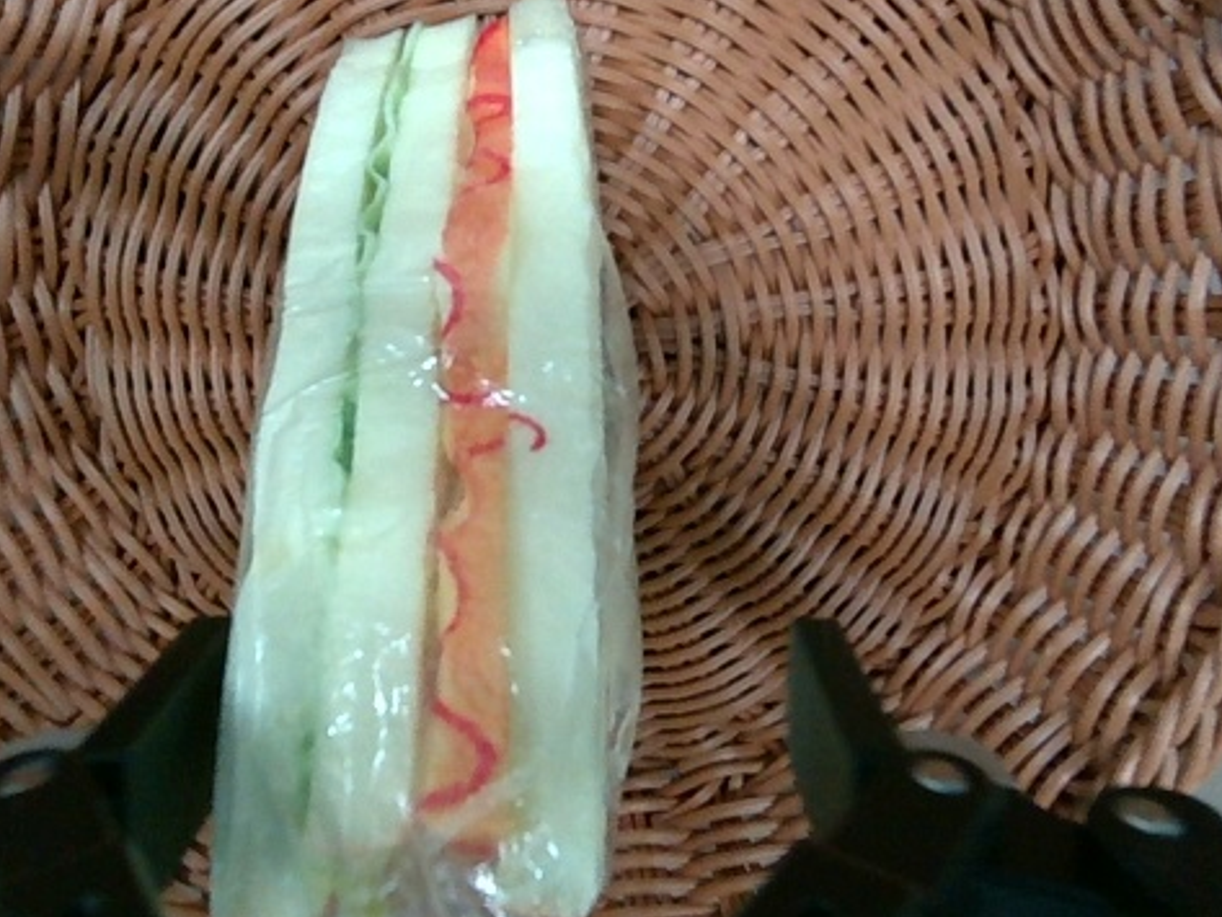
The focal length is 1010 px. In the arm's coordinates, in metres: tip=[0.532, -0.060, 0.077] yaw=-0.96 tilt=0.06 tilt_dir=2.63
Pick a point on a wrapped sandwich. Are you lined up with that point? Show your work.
Wrapped sandwich: at (443, 517)
Going straight down, the gripper lands at: (524, 641)
Offset right in the picture ≈ -0.006 m
Offset up in the picture ≈ 0.031 m
Picture right, in the arm's axes = (cos(yaw), sin(yaw)) = (cos(-0.96), sin(-0.96)) = (0.574, -0.819)
Picture up, in the arm's axes = (-sin(yaw), cos(yaw)) = (0.819, 0.574)
Move = offset right * picture right + offset up * picture up = -0.006 * (0.574, -0.819) + 0.031 * (0.819, 0.574) = (0.022, 0.023) m
New position = tip + move = (0.532, -0.060) + (0.022, 0.023) = (0.554, -0.037) m
Length of the move = sqrt(0.022^2 + 0.023^2) = 0.032 m
Lined up (within 0.02 m)? 0.032 >= 0.02, so no
